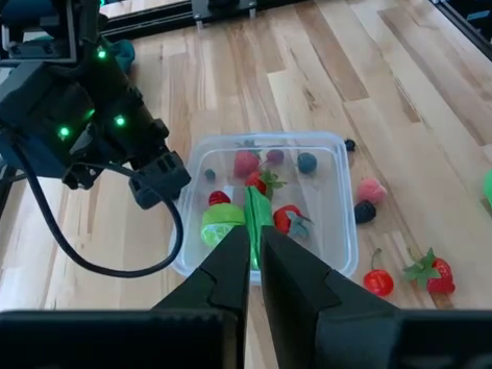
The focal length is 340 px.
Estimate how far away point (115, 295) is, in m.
0.371
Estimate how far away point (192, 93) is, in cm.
57.5
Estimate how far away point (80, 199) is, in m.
0.473
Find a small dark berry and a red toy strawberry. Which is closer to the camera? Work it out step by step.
Small dark berry: pixel (364, 208), depth: about 36.9 cm
Red toy strawberry: pixel (428, 271), depth: about 31.7 cm
Depths: 31.7 < 36.9
Closer: red toy strawberry
